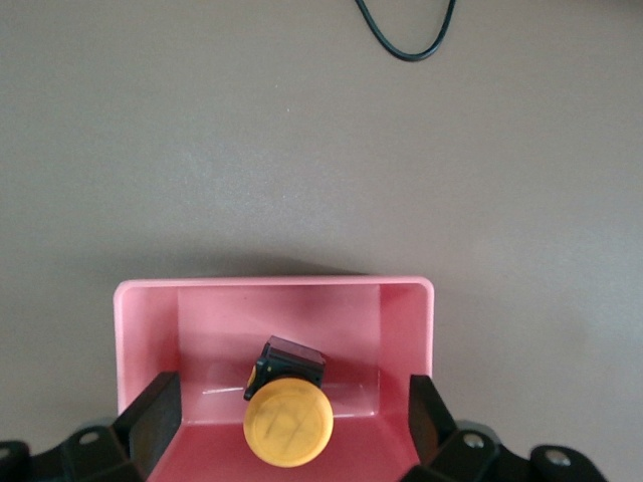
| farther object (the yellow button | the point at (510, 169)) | The point at (510, 169). |
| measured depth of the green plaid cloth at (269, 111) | No green plaid cloth visible. |
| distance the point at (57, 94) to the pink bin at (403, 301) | 24 centimeters. |
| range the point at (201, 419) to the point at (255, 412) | 10 centimeters. |
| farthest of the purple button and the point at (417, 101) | No purple button in view. |
